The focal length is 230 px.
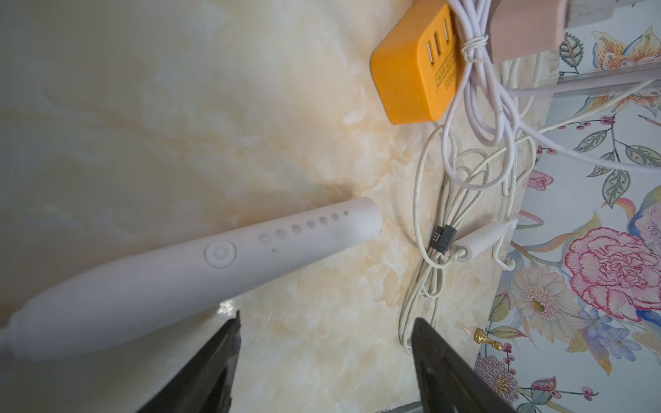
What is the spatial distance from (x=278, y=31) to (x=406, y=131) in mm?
112

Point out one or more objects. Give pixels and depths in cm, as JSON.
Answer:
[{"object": "marble tabletop", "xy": [161, 107], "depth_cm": 8.0}, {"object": "orange USB charger", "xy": [411, 71], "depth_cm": 12.6}, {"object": "white electric toothbrush", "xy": [179, 272], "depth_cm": 7.5}]

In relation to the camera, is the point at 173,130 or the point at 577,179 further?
the point at 577,179

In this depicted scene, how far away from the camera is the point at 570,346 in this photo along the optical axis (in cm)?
44.7

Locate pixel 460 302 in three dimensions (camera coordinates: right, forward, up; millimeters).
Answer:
(186, 323, -132)

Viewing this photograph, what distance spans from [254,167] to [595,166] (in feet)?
2.473

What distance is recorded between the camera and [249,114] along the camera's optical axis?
0.327ft

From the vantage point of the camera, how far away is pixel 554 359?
456 mm

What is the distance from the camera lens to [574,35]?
530 millimetres

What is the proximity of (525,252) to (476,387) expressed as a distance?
641mm

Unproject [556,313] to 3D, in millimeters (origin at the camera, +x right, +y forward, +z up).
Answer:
(471, 474, -216)

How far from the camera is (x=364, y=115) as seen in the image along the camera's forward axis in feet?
0.473

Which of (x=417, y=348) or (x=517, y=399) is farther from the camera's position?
(x=517, y=399)

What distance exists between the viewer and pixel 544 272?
50.6cm

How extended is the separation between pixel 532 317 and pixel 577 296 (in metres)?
0.089

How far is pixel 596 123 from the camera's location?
21.20 inches

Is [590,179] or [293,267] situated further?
[590,179]

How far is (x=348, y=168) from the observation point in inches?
5.60
